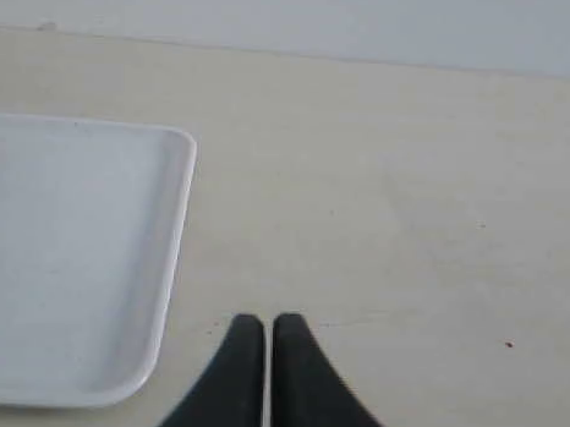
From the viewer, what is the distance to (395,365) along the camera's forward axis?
1.107 ft

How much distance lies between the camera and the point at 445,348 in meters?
0.352

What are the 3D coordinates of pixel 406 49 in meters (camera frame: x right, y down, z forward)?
(0.135, -0.182, 0.665)

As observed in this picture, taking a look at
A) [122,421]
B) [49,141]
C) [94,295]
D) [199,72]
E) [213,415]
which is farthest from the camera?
[199,72]

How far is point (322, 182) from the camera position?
18.65 inches

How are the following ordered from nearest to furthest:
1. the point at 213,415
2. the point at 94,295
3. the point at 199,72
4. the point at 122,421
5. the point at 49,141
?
the point at 213,415, the point at 122,421, the point at 94,295, the point at 49,141, the point at 199,72

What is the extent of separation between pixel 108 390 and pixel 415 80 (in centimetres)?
47.5

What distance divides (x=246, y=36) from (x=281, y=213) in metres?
0.296

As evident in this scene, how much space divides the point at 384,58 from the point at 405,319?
38.9cm

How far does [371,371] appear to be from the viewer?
0.333m

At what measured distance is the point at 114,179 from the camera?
1.471 feet

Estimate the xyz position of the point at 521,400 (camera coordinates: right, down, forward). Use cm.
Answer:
(12.5, 9.9, 32.7)

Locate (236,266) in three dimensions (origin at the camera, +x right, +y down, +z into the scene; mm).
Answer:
(-31, 34, 388)

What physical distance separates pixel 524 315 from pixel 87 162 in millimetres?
328

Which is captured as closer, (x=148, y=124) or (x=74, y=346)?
(x=74, y=346)

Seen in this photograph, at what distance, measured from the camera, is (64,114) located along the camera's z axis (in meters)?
0.517

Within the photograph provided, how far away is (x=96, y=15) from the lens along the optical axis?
644 mm

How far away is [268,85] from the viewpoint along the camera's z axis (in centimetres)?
60.5

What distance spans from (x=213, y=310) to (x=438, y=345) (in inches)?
5.19

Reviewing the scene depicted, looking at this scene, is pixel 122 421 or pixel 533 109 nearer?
pixel 122 421

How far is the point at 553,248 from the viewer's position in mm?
436

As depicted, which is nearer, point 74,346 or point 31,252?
point 74,346

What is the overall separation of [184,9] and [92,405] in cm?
46.4
